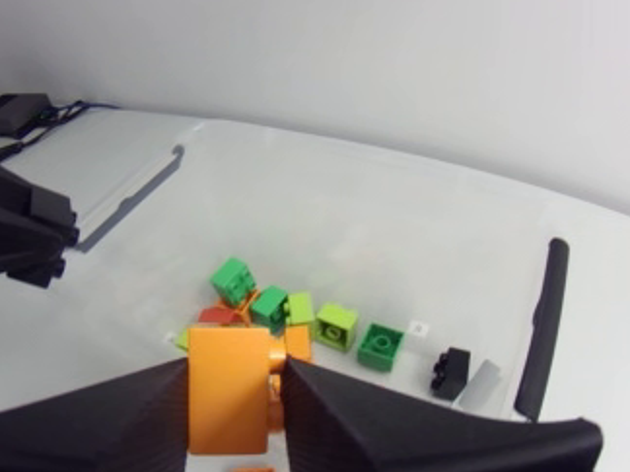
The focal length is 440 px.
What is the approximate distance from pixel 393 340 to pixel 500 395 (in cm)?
10.7

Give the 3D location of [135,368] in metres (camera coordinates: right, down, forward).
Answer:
(-0.167, 0.126, 0.380)

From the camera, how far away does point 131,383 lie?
0.069m

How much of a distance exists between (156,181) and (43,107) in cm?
74.8

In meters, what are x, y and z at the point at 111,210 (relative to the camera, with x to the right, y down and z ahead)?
(-0.143, -0.019, 0.290)

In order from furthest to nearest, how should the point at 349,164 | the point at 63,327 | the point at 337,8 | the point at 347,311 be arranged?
the point at 349,164, the point at 337,8, the point at 63,327, the point at 347,311

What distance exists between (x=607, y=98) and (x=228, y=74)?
54.0 cm

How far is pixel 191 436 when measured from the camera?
0.088 meters

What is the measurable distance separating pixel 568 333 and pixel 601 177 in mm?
236

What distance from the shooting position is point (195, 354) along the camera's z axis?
0.092 metres

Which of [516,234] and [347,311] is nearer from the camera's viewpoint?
[347,311]

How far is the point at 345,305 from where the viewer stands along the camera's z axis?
0.413 metres

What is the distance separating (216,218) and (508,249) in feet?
1.120

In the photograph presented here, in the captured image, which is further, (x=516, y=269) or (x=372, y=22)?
(x=372, y=22)

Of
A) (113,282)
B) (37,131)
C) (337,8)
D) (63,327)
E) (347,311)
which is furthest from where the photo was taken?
(37,131)

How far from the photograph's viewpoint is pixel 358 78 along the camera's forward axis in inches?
22.18

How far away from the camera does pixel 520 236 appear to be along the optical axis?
465 mm

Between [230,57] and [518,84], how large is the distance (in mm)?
412

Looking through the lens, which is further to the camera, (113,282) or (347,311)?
(113,282)

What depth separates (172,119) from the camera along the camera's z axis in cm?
74.2

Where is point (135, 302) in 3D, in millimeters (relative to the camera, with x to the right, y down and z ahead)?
(-190, 71, 440)

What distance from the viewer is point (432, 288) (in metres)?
0.424

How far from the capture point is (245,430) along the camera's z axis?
9.0 centimetres
